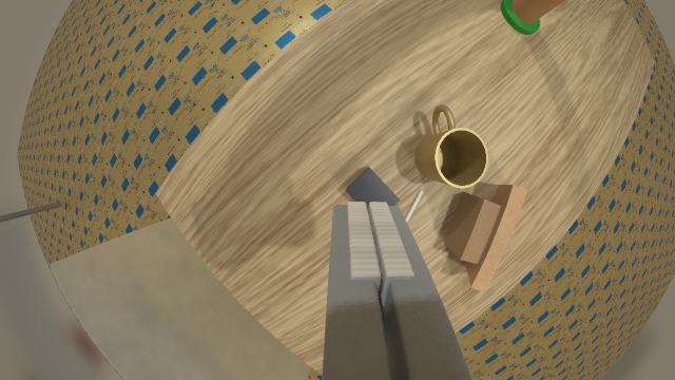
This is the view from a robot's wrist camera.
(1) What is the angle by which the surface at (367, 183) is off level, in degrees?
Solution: 0 deg
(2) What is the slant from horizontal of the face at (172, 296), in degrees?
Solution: 90 deg
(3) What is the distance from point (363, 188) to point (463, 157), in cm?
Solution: 16cm
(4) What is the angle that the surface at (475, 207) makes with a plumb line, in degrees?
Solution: 1 deg
